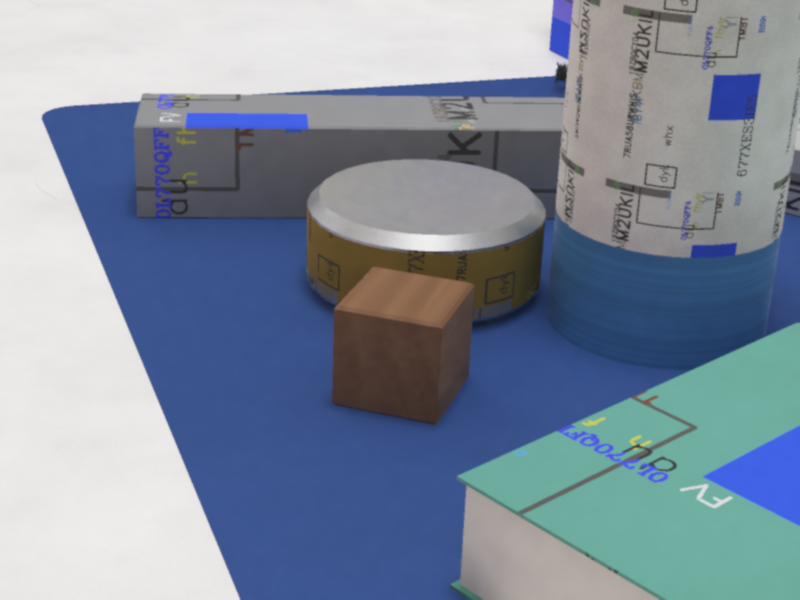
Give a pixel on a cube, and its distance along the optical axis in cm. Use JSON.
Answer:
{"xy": [402, 344], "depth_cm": 44.0}

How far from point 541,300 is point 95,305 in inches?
6.22

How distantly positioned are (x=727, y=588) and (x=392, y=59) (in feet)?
1.80

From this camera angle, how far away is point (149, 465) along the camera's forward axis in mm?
422

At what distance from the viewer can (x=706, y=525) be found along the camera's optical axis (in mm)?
343

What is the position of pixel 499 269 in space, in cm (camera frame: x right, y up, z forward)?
(3.4, 1.0, 50.3)

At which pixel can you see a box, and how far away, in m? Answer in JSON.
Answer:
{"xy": [322, 140], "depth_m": 0.586}

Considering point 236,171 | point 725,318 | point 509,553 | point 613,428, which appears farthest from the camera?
point 236,171

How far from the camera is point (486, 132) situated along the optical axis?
1.936 ft

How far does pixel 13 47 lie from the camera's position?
82.0 cm

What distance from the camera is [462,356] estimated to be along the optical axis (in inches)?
18.25

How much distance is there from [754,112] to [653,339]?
80 millimetres

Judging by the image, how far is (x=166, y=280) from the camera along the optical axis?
0.54 metres

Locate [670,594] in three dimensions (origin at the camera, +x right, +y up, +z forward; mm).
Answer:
(58, -63, 318)

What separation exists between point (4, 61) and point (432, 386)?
442 mm

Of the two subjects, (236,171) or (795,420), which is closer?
(795,420)

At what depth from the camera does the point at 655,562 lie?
32.9 cm

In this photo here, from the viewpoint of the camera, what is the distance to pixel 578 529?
0.34m

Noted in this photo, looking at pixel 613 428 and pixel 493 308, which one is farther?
pixel 493 308
